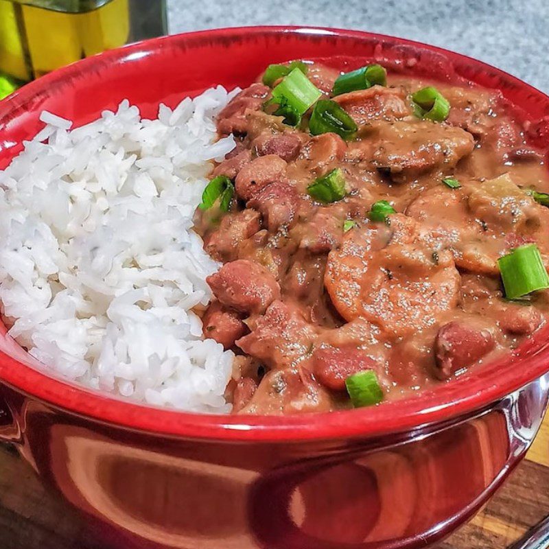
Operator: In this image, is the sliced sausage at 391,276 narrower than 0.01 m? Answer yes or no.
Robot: no
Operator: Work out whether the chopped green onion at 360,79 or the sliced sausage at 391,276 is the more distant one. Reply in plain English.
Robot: Between the chopped green onion at 360,79 and the sliced sausage at 391,276, the object deeper in the scene is the chopped green onion.
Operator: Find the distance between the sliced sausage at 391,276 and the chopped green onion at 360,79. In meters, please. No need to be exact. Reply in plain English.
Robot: The sliced sausage at 391,276 and the chopped green onion at 360,79 sit about 0.08 m from each other.
